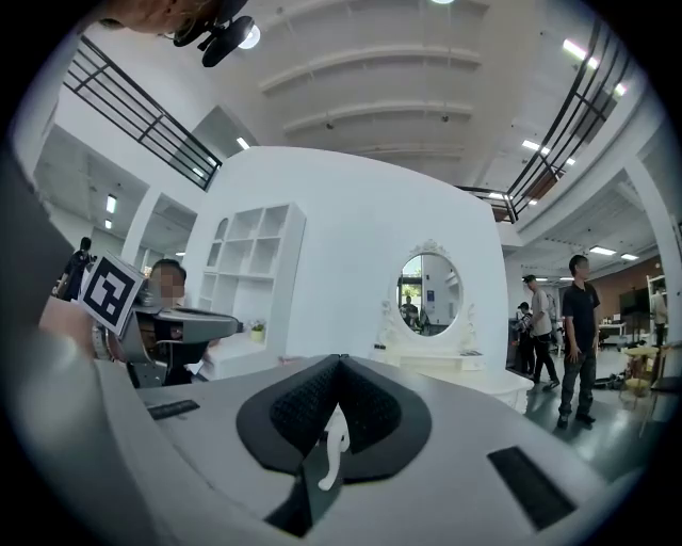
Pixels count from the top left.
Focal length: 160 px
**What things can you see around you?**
Oval mirror, white dressing table, white shelves, potted plant, people, railings, ceiling lights

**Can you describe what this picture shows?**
A fisheye view over a gripper holding a small white object, with a white dressing table and mirror, shelves and several people in a large indoor space.

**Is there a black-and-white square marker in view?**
Yes, on the left.

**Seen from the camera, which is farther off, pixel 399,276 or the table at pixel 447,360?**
pixel 399,276

